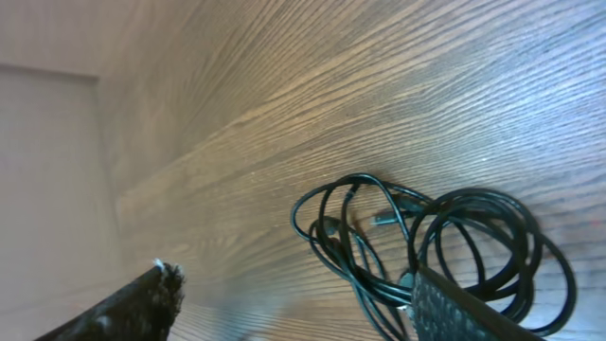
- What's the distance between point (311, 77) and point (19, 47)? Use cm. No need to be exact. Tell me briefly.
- That's roughly 83 centimeters.
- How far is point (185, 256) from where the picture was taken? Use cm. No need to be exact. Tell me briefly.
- 61 centimeters.
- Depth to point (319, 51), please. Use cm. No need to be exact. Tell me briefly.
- Roughly 33 centimeters.
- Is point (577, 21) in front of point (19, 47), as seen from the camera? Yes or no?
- Yes
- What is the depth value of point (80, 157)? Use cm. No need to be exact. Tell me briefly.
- It's about 91 centimeters away.
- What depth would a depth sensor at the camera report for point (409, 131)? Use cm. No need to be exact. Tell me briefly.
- Looks like 27 centimeters.
